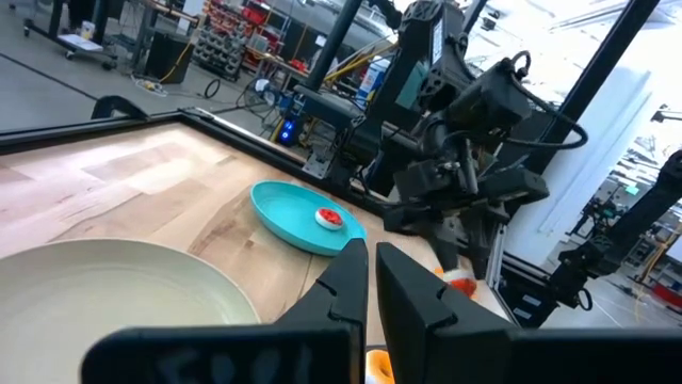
How far does the arm still need to advance before the fingertips are even with the teal plate seen at <288, 204>? I need it in cm. Just the number.
37.4
Estimate the vertical offset, in the gripper frame, from the end-effector axis to the beige plate seen at <86, 288>. I need it in cm. Just the number. Positive means up.
-8.7
Side of the teal plate seen at <288, 204> with respect to the end effector: left or right?
left
i need the depth for the beige plate seen at <86, 288>
I need it in cm. Just the number.
23.8
How far to the side of the end effector does the beige plate seen at <86, 288> lie? I need it in cm. Just the number. Positive means right.
-19.0
